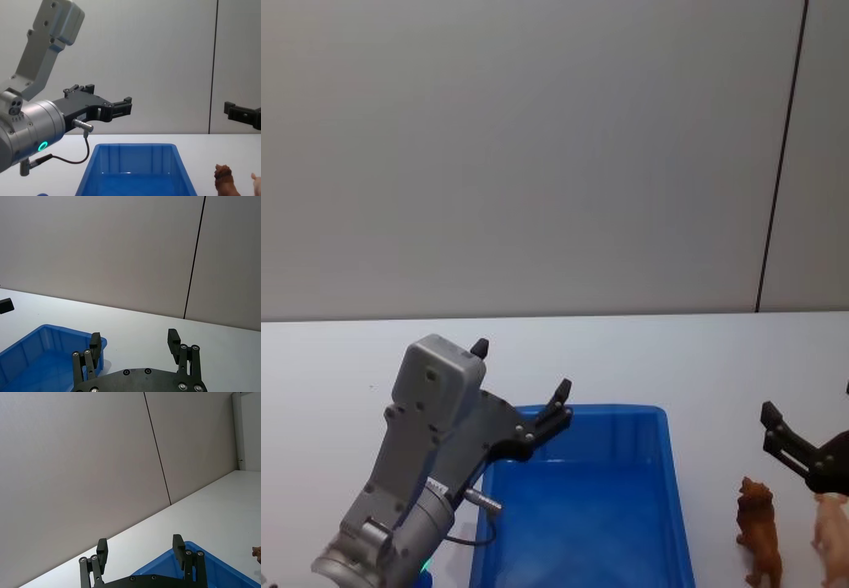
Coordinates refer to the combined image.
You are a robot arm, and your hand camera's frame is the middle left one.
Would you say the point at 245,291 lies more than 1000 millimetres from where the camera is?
no
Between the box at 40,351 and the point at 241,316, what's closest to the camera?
box at 40,351
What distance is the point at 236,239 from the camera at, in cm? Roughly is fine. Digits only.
44
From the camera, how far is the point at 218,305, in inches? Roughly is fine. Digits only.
20
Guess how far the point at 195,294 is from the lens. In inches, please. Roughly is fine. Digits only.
21
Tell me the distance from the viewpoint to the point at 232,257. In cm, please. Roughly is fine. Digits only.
45
